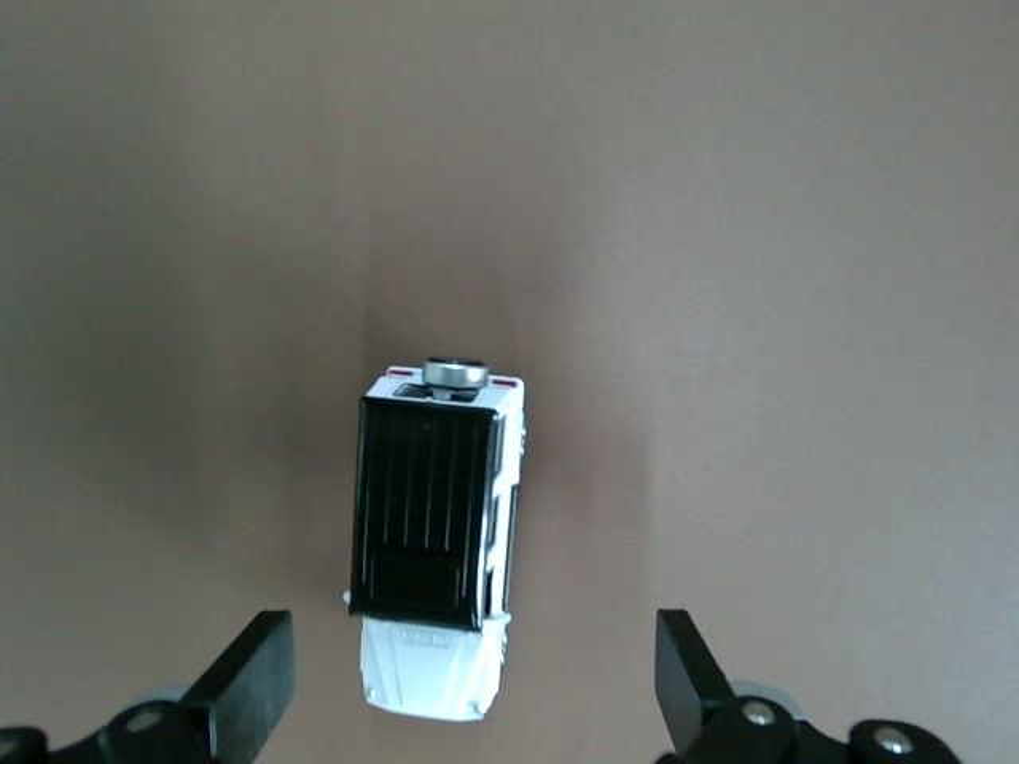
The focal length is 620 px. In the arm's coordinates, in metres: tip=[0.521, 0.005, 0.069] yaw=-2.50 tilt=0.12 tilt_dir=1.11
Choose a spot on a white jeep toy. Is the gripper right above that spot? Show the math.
White jeep toy: pixel (427, 639)
Spot straight below the gripper: (485, 592)
Error right in the image ≈ -0.020 m
Error up in the image ≈ -0.021 m
Image right, in the arm's axes = (cos(yaw), sin(yaw)) = (cos(-2.50), sin(-2.50)) = (-0.801, -0.598)
Image up, in the arm's axes = (-sin(yaw), cos(yaw)) = (0.598, -0.801)
Move = error right × image right + error up × image up = -0.020 × (-0.801, -0.598) + (-0.021) × (0.598, -0.801) = (0.003, 0.029) m
Goal = tip + move = (0.521, 0.005) + (0.003, 0.029) = (0.524, 0.034) m
Distance to move = √(0.003² + 0.029²) = 0.029 m
Lined up (within 0.02 m)? 0.029 ≥ 0.02, so no
